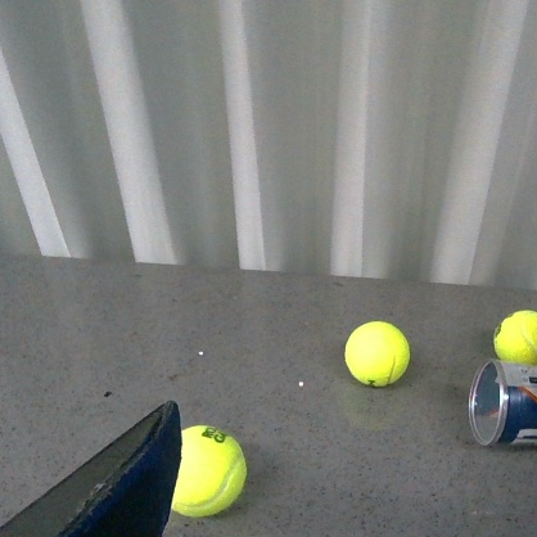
object width the ball at (x=378, y=350): 2.6 inches
depth order the can vs the ball at (x=378, y=350) - farther: the ball
